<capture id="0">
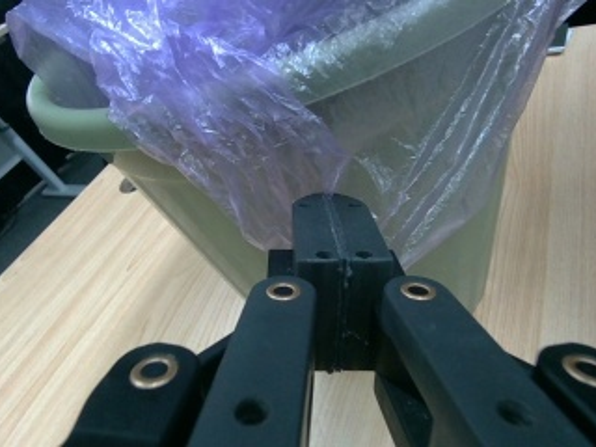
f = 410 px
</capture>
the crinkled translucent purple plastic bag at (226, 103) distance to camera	9.9 cm
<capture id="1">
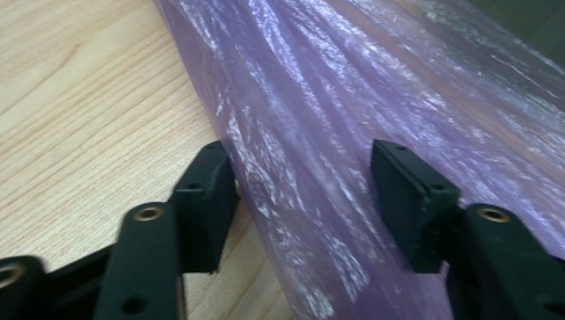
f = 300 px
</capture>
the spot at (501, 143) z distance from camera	10.5 cm
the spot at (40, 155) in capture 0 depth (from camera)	196.6 cm
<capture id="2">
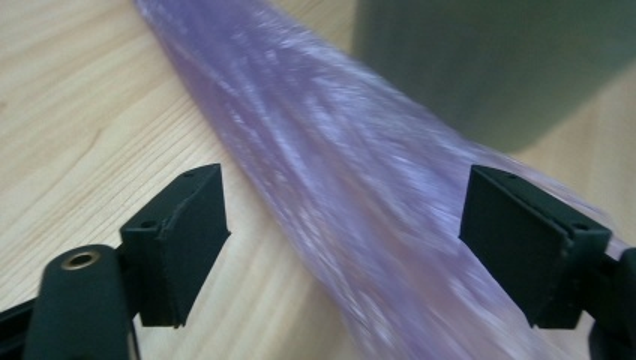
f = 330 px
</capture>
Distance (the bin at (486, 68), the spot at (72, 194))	23.3 cm
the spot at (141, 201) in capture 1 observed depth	10.7 cm
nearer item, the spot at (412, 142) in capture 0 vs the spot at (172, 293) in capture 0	The spot at (412, 142) in capture 0
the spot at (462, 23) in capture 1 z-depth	14.7 cm
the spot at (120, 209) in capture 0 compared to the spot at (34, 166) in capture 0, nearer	The spot at (120, 209) in capture 0
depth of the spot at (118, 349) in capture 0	31.5 cm
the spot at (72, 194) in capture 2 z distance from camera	17.2 cm
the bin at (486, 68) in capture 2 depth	17.7 cm
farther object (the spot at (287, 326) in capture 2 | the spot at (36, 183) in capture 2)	The spot at (36, 183) in capture 2
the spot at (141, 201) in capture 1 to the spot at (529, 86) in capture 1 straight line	16.2 cm
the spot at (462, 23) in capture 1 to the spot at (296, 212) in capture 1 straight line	13.3 cm
